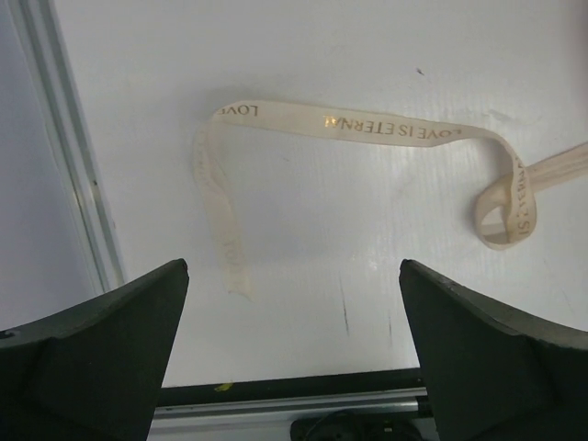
### Let me know the depth of the cream gold-lettered ribbon at <511, 192>.
1: 14.3 cm
2: 30.0 cm
3: 3.3 cm
4: 6.8 cm
2

### In this picture, the cream gold-lettered ribbon at <511, 192> is left of the gripper or right?
1: left
2: right
2

